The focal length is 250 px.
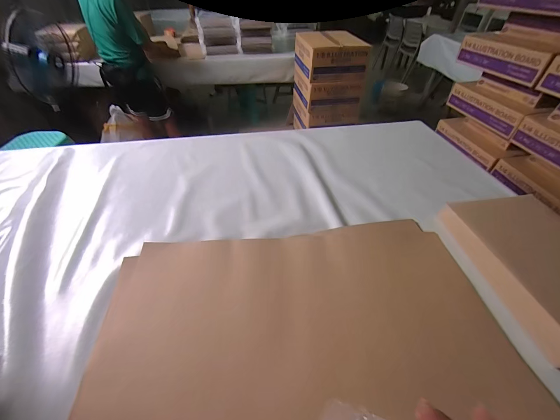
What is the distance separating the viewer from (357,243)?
62.3 centimetres

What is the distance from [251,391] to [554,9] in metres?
1.70

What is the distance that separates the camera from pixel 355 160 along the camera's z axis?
89.6 centimetres

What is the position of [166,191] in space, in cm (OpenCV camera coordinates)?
(-36.4, -6.0, 79.6)

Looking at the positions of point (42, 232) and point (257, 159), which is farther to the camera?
point (257, 159)

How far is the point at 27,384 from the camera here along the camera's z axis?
41.6 cm

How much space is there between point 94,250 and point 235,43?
1852 mm

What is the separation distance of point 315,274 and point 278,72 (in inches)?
72.76

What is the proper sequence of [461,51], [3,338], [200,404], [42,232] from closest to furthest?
[200,404]
[3,338]
[42,232]
[461,51]

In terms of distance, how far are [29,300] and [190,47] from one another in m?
2.17

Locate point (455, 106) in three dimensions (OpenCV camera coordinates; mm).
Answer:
(1090, -642, 1545)

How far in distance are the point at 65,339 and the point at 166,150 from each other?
2.137 feet

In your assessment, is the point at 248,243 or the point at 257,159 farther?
the point at 257,159

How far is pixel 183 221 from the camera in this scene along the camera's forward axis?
0.70m

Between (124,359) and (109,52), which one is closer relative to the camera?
(124,359)

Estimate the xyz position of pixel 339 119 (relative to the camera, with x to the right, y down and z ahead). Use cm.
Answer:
(43.3, -65.4, 179.6)

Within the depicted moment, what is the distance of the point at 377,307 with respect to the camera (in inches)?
20.75

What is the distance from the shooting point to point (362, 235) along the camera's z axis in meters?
0.64

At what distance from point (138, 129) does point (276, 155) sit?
1.59m

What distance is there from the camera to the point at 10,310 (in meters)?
0.51

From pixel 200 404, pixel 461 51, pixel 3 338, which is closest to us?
pixel 200 404

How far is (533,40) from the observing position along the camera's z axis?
3.700 ft

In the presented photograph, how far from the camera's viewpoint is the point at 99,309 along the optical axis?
1.731ft
